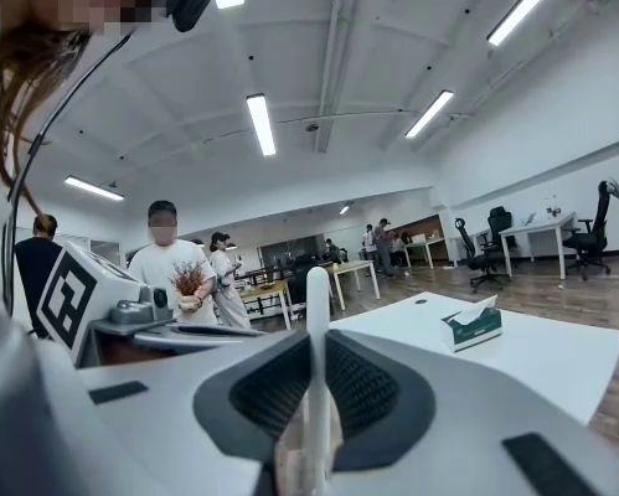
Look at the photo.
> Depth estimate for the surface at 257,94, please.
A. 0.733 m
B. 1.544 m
B. 1.544 m
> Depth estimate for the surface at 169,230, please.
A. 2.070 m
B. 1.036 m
B. 1.036 m
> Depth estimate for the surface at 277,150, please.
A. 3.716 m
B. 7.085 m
A. 3.716 m
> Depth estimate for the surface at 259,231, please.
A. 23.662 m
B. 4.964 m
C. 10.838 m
B. 4.964 m
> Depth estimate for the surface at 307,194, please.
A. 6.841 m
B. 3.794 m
B. 3.794 m
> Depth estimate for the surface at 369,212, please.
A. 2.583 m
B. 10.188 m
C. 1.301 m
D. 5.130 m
D. 5.130 m
